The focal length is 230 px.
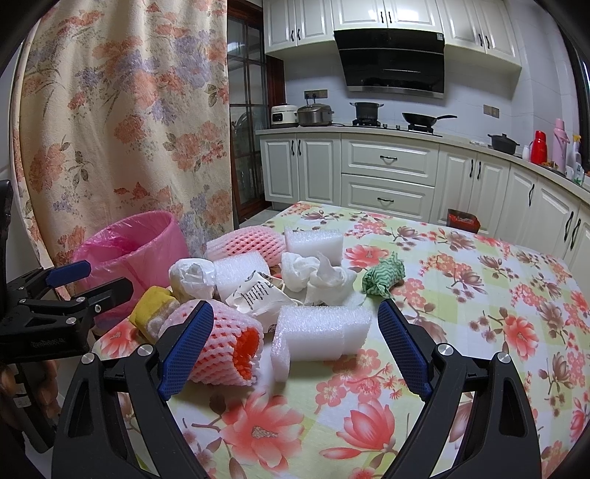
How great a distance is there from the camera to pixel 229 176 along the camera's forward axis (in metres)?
0.731

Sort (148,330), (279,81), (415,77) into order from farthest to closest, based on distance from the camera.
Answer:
(279,81) → (415,77) → (148,330)

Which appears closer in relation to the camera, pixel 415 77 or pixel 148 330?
pixel 148 330

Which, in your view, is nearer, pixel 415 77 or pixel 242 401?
pixel 242 401

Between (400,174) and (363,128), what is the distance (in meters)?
0.428

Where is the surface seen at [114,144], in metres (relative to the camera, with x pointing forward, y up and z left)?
(0.368, 0.233, 0.427)

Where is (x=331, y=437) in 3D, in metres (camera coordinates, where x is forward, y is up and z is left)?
(0.138, -0.164, -0.030)

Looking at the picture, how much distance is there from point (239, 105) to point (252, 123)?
0.759ft

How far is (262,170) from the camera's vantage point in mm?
2203

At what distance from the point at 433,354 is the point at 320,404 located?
149 mm

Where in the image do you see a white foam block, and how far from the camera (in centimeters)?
[321, 334], 19.2 centimeters

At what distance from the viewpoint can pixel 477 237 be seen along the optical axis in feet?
1.326

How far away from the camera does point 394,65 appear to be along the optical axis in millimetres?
1326

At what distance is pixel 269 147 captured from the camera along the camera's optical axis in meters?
1.907

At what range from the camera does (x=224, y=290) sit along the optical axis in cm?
25.9

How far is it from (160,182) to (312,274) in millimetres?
453

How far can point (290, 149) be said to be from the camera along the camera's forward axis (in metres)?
1.821

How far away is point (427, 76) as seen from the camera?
4.133 ft

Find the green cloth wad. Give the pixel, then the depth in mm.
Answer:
(382,276), 272 mm
